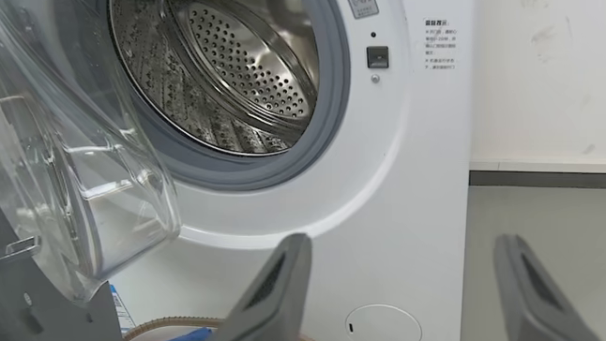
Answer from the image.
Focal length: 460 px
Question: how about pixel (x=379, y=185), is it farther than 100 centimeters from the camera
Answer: no

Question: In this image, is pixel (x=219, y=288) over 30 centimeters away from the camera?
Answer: yes

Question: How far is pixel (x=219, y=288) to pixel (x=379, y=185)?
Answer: Roughly 31.3 centimeters.

